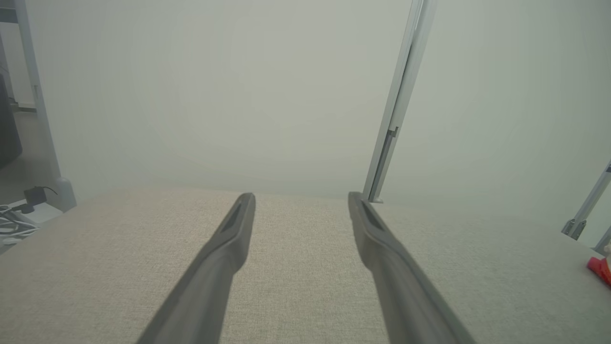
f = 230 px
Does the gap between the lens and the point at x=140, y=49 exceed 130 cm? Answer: no
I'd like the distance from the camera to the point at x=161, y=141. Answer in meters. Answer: 0.668
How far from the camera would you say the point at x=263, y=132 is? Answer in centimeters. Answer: 69.8
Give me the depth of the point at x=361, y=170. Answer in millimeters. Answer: 787
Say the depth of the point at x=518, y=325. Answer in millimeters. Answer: 252
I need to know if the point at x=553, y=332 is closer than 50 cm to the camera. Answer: yes
